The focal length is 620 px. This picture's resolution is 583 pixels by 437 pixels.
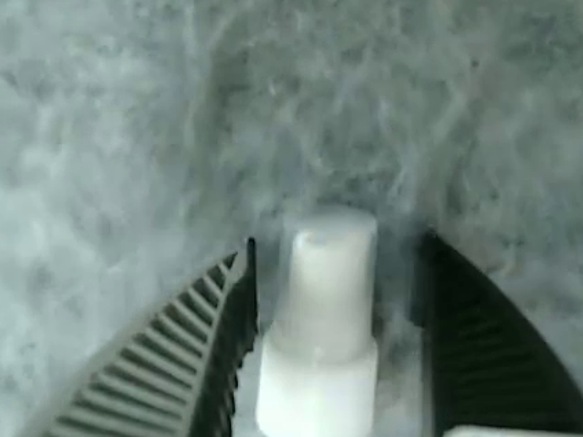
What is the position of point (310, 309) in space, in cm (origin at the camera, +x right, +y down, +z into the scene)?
(0.3, 1.7, 11.5)

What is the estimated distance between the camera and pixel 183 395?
0.093 metres

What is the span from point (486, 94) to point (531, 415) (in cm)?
5.6

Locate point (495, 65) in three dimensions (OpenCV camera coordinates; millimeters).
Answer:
(37, -28, 109)

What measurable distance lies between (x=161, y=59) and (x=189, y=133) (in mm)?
14

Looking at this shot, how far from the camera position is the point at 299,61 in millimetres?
112

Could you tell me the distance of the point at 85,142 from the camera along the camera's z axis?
12.0cm

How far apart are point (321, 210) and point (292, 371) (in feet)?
0.102

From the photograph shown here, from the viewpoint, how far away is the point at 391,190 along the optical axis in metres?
0.118

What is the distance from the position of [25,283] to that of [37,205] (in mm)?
17

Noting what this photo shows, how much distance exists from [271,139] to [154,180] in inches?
0.95

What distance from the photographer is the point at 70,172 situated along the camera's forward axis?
0.400 ft

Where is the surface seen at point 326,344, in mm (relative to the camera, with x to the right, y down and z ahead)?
(7, 23, 116)

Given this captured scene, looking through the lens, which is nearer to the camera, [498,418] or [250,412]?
[498,418]

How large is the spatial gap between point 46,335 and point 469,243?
0.089 m

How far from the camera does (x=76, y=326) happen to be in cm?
13.2

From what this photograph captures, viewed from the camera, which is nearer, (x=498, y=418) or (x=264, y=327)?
(x=498, y=418)

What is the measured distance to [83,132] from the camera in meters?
0.119

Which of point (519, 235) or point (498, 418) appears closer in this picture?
point (498, 418)

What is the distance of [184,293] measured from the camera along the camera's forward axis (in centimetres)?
11.3

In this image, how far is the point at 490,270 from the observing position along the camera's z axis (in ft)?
0.401
